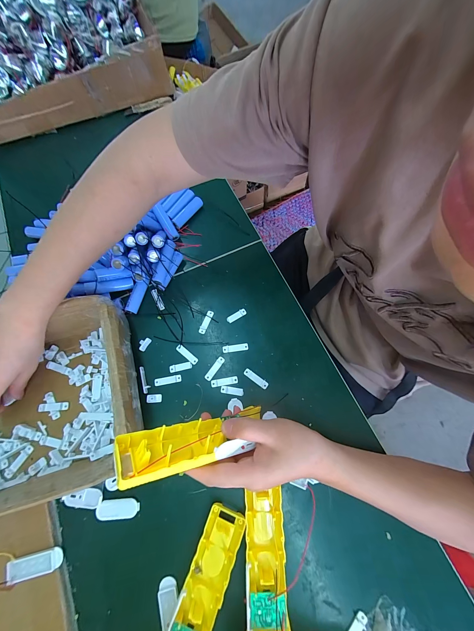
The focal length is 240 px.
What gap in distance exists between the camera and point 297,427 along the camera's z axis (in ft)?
0.774

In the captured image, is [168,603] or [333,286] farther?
[333,286]

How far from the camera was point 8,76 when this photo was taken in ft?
1.501

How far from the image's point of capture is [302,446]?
0.730ft

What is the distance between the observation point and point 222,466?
212mm

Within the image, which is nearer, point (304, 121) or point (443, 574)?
point (304, 121)

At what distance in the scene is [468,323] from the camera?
0.205 m

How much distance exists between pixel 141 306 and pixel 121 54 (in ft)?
1.459

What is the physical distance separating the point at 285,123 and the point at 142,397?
33.9 centimetres

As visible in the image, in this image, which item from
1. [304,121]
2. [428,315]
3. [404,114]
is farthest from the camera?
[428,315]

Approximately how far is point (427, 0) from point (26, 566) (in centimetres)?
56.3

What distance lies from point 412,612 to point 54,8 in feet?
3.268

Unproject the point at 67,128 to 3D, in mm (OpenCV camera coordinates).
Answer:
(-340, -376, 472)

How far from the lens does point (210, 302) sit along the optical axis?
1.202ft

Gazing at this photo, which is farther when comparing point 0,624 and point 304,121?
point 0,624

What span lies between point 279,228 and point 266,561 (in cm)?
108.6

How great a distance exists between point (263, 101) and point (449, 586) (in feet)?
1.670

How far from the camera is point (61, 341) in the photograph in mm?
336

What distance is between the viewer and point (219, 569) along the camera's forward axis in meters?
0.255

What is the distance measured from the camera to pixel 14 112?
0.426 m

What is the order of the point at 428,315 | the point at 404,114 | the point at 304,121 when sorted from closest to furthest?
the point at 404,114
the point at 304,121
the point at 428,315

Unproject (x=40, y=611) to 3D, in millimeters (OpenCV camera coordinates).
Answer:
(-211, 317, 253)

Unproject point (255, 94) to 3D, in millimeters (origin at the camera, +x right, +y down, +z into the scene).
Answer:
(14, -168, 178)
